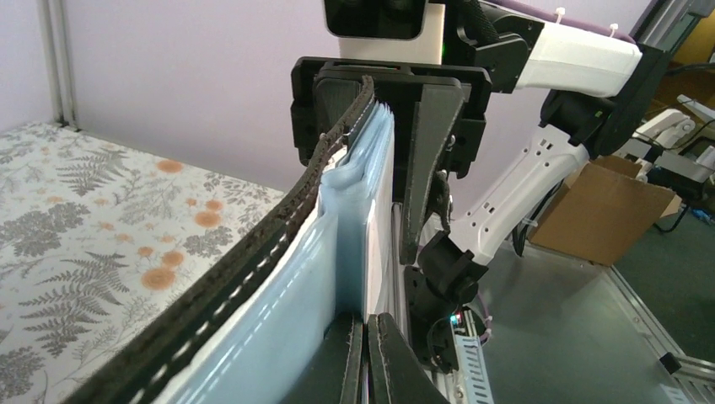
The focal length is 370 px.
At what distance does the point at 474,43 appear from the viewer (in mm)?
250

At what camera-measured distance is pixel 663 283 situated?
2196 millimetres

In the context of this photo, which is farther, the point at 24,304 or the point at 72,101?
the point at 72,101

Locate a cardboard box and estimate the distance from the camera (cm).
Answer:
(603,215), 82.5 cm

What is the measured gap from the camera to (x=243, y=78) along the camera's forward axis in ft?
2.34

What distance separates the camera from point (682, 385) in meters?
0.63

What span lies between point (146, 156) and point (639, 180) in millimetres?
1030

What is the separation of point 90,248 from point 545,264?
86.5 cm

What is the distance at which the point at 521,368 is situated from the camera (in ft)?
1.82

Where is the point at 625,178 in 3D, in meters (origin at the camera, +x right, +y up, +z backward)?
(0.574, 0.048, -0.779)

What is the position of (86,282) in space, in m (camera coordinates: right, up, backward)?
(-0.346, -0.103, -0.458)

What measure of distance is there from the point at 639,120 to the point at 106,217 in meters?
0.73

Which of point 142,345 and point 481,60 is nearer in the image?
point 142,345

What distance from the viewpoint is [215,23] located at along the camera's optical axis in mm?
663

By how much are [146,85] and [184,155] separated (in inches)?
6.18

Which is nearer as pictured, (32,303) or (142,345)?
(142,345)

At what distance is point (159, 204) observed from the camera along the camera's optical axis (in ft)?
2.01

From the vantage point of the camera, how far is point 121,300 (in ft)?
1.49
